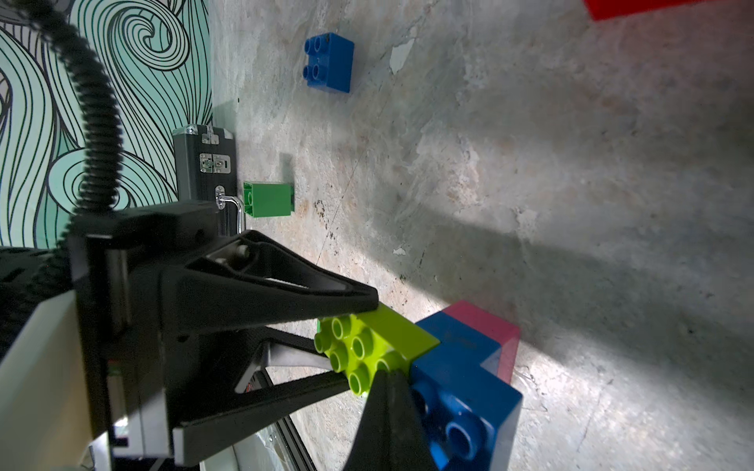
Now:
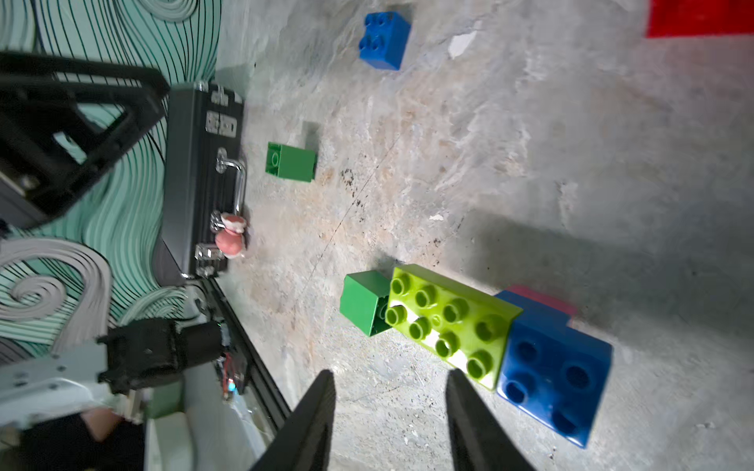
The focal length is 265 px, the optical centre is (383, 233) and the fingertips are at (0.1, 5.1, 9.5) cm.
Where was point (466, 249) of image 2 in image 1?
[430, 287]
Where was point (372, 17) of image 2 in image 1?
[311, 43]
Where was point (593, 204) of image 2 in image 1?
[556, 237]
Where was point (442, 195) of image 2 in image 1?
[401, 227]
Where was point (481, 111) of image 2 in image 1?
[427, 130]
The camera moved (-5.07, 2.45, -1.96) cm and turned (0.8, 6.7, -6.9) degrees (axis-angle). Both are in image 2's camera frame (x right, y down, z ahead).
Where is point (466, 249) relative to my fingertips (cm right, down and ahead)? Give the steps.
Match in image 1: (430, 287)
Lens distortion: small
Without the rotation = (430, 287) rotated by (-0.8, -6.7, 6.9) degrees = (392, 294)
Shift in x = 392 − 466 = -74 px
Pixels from centre = 392 − 383 = 9 px
Depth = (focal length × move right − pixels from centre × move ahead) ÷ shift = (265 × (-5.07) − 9 × (-1.96)) ÷ (-74) = (-1343.55 − (-17.64)) ÷ (-74) = -1325.91 ÷ (-74) = 17.9 cm
Right of the camera = (x − centre x) × depth ÷ focal length = (466 − 383) × 17.9 ÷ 265 = 5.6 cm
Down from the camera = (y − centre y) × depth ÷ focal length = (249 − 233) × 17.9 ÷ 265 = 1.1 cm
Offset = (right, down, depth) − fingertips = (5.6, 1.1, 17.9) − (0.1, 5.1, 9.5) = (5.5, -4.0, 8.4) cm
Is that point where the fingertips would close? no
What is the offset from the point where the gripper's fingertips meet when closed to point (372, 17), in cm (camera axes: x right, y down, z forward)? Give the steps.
Match in image 1: (311, 43)
Lens distortion: small
Without the rotation = (311, 43) rotated by (-0.8, -6.7, 6.9) degrees = (302, 33)
Shift in x = 302 − 372 = -70 px
Pixels from centre = 302 − 383 = -81 px
Depth = (focal length × move right − pixels from centre × move ahead) ÷ shift = (265 × (-5.07) − (-81) × (-1.96)) ÷ (-70) = (-1343.55 − 158.76) ÷ (-70) = -1502.31 ÷ (-70) = 21.5 cm
Right of the camera ≈ -1.0 cm
Down from the camera ≈ -16.4 cm
Offset = (right, down, depth) − fingertips = (-1.0, -16.4, 21.5) − (0.1, 5.1, 9.5) = (-1.1, -21.5, 12.0) cm
Is that point where the fingertips would close? no
